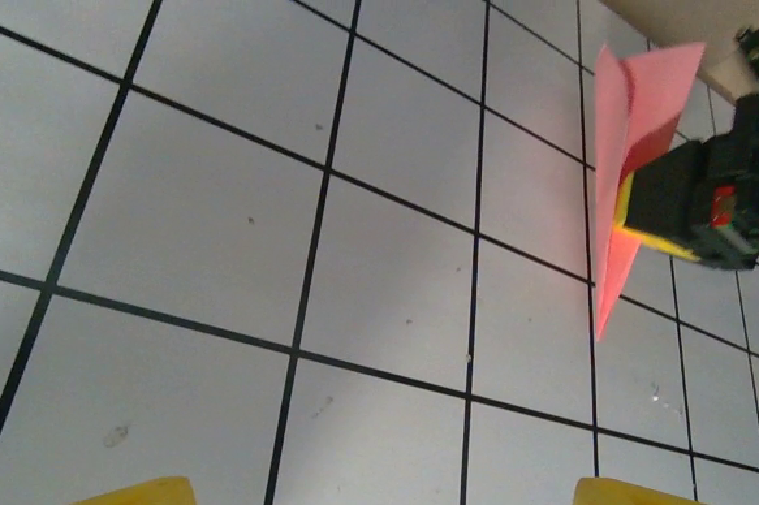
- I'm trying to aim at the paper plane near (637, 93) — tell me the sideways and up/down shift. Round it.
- Right 16 centimeters; up 5 centimeters
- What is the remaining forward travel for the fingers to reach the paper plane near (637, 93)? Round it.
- 28 centimeters
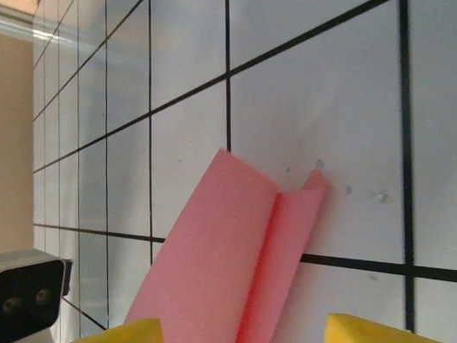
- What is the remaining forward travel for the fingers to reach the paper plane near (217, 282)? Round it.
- 6 centimeters
